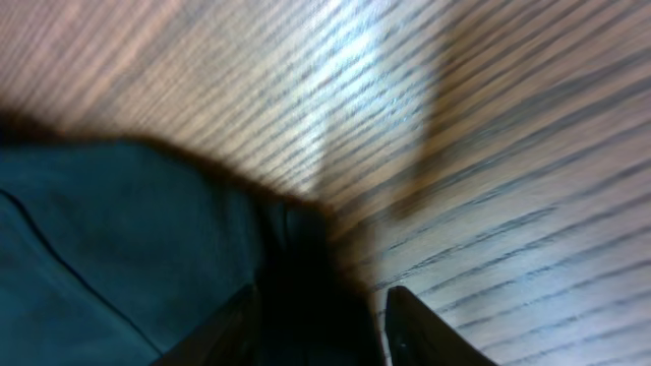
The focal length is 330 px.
Give me the range from the camera to the spot at x=513, y=336.
Answer:
0.118 meters.
Could you estimate how far the spot at x=587, y=100 is from the camera?
Answer:
0.088 meters.
Say the depth of the spot at x=450, y=154.
Answer:
0.103 meters.
Work out how far the spot at x=128, y=268 is from the camera's viewpoint.
Answer:
0.147 meters.
Depth check: which is nearer the camera, the spot at x=596, y=161 or the spot at x=311, y=239?
Answer:
The spot at x=596, y=161.
how far away is the spot at x=311, y=239 from the spot at x=450, y=154
Answer:
0.057 meters.
Can you tell how far the spot at x=564, y=144 is from the camera?
Answer:
0.093 meters.
